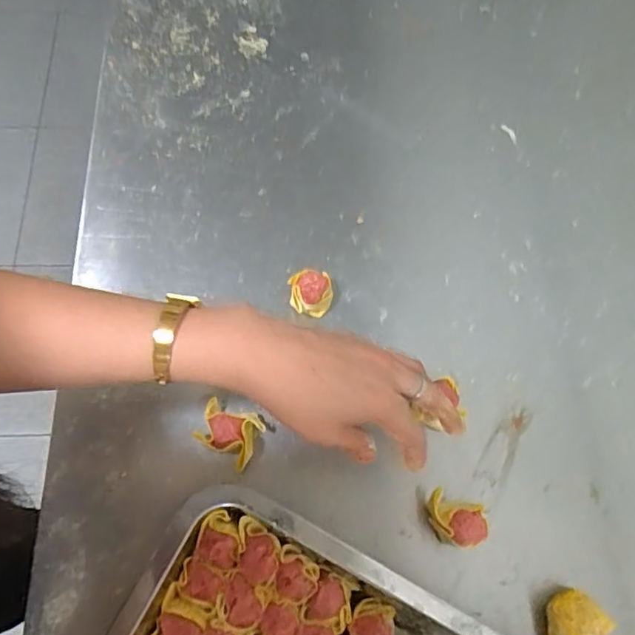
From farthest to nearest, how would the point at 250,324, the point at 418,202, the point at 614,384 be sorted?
the point at 418,202 → the point at 614,384 → the point at 250,324

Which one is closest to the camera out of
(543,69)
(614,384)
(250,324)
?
(250,324)

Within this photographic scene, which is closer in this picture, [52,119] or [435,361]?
[435,361]

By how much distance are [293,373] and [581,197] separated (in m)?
0.377

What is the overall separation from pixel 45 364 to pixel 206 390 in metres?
0.159

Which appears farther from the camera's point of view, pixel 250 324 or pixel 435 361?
pixel 435 361

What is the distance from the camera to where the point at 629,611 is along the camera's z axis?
425mm

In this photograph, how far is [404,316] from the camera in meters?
0.485

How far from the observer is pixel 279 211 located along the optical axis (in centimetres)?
50.8

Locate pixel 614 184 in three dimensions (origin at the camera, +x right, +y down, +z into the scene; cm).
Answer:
(28.6, -12.8, 54.2)

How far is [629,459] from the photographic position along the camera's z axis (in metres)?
0.454

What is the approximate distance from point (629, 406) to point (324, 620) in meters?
0.293

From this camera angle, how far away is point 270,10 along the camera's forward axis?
0.579m

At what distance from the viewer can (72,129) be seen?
139.3 cm

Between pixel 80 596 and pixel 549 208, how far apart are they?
0.505 meters

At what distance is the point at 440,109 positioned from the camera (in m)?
0.553

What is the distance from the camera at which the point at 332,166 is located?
1.733ft

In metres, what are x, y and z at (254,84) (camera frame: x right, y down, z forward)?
(-0.063, -0.232, 0.551)

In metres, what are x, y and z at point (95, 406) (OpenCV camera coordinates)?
(-0.173, 0.070, 0.442)

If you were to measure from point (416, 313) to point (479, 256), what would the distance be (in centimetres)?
8.2

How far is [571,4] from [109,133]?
509 millimetres

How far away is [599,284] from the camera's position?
504mm

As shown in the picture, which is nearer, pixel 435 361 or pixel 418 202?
pixel 435 361
